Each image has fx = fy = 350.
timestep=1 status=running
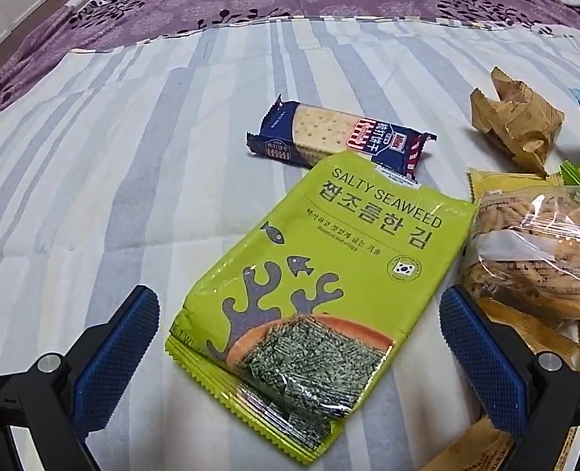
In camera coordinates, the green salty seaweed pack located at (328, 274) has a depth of 6 inches.
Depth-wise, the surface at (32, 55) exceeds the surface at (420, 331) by 16 inches.
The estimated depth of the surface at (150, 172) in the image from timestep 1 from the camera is 10 inches.
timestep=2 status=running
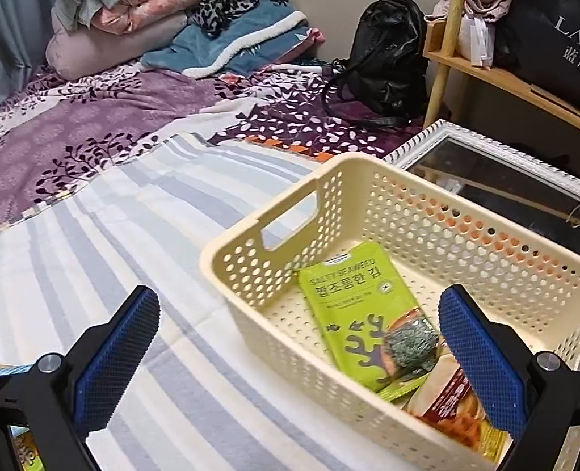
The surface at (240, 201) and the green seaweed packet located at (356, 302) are 9 inches apart.
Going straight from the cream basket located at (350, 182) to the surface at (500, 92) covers 29 inches.
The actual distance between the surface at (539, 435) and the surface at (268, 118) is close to 32 inches.
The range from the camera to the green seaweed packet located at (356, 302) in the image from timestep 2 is 11 inches.
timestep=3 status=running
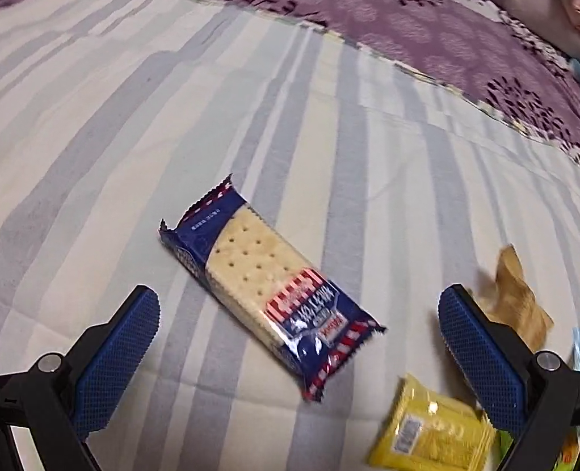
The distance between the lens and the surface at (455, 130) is 15 inches.
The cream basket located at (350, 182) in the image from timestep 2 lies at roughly 13 inches from the camera.
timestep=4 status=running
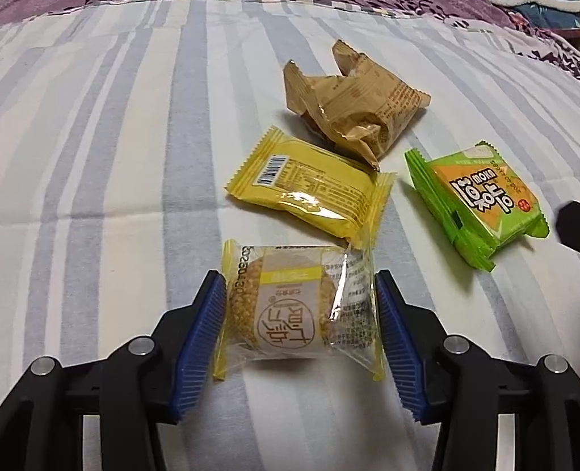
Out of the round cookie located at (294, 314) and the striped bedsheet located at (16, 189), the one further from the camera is the striped bedsheet.
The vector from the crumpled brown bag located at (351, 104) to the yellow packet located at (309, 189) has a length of 2 inches.
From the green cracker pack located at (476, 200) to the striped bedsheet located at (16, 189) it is 10 inches.
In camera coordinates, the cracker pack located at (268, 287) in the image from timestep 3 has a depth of 7 inches.
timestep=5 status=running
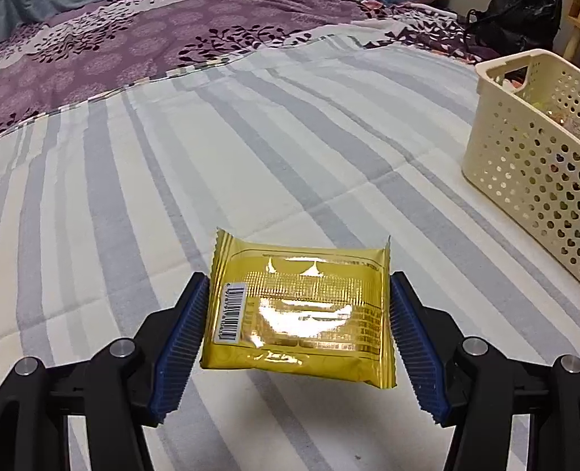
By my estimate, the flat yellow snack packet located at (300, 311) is 4 inches from the camera.
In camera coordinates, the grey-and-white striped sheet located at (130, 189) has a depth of 12 inches.
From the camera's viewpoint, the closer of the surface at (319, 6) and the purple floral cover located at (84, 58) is the purple floral cover located at (84, 58).
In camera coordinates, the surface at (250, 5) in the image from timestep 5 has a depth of 34 inches.
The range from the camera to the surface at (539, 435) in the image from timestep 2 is 2 inches.
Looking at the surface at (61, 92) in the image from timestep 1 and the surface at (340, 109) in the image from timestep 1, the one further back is the surface at (61, 92) in the image from timestep 1.
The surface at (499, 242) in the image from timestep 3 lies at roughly 10 inches from the camera.
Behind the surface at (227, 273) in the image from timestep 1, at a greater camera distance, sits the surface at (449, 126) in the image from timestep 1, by 4 inches.
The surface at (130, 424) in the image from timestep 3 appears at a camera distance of 5 inches.
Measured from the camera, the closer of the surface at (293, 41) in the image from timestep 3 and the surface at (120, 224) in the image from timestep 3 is the surface at (120, 224) in the image from timestep 3.
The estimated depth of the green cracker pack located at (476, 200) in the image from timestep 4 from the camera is 6 inches.
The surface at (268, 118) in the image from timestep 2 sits 31 inches from the camera.
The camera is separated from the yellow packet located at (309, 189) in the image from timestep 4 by 7 inches.
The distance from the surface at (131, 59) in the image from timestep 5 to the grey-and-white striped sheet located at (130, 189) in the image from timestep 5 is 21 inches.
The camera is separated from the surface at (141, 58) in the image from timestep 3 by 11 inches.
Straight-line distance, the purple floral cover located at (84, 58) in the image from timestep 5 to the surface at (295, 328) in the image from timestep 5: 34 inches.
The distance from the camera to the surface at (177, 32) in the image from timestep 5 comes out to 29 inches.
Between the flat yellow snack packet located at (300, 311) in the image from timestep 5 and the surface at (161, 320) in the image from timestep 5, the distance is 2 inches.
